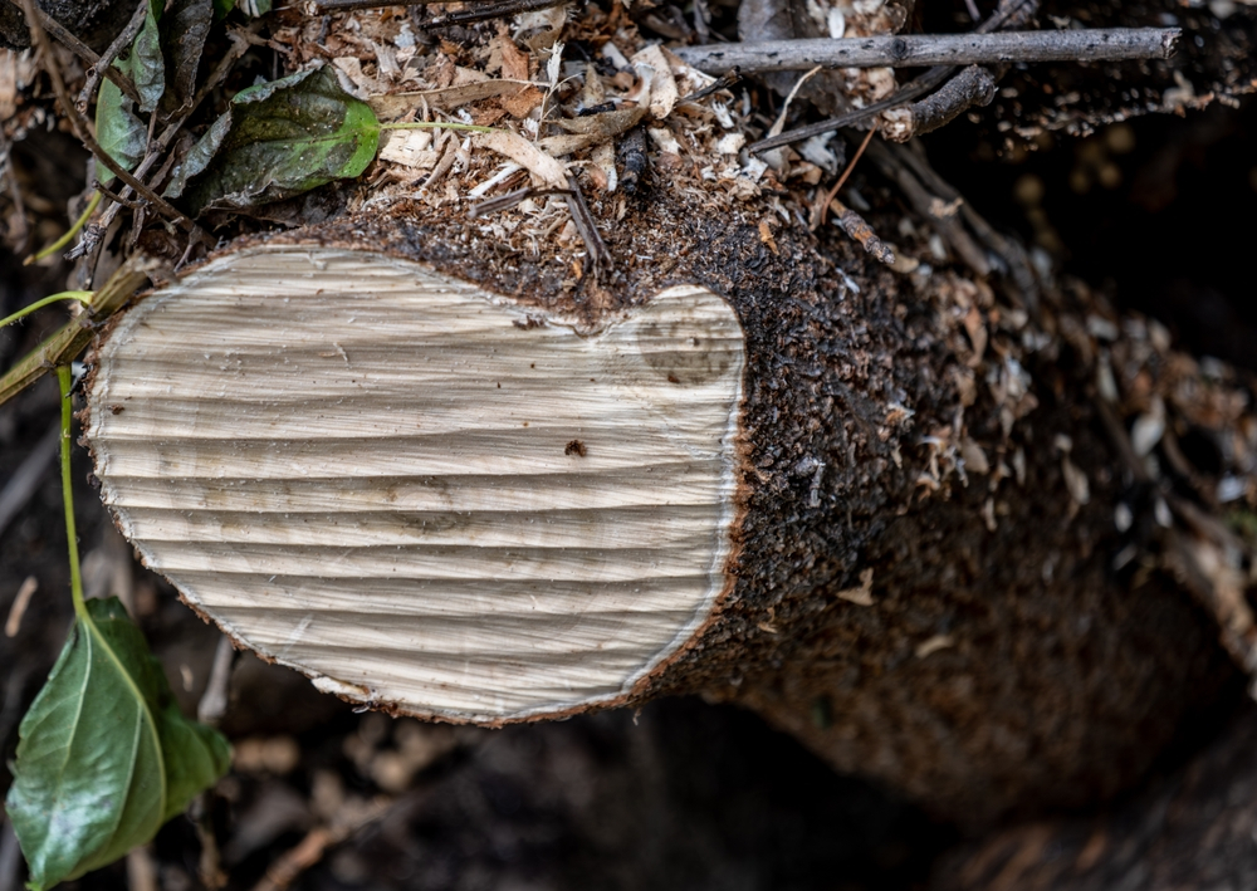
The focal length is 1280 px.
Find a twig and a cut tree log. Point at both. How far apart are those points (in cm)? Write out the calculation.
Twig: at (934, 50), depth: about 35.3 cm
Cut tree log: at (659, 489), depth: about 32.7 cm
Difference across the image: about 14.2 cm
Depth difference = 35.3 - 32.7 = 2.6 cm
Straight-line distance = sqrt(difference across the image^2 + depth difference^2) = sqrt(14.2^2 + 2.6^2) = 14.4 cm
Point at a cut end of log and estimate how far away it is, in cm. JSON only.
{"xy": [424, 478], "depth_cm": 33.4}
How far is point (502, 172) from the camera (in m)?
0.330
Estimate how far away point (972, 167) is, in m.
0.450
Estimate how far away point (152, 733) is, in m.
0.396
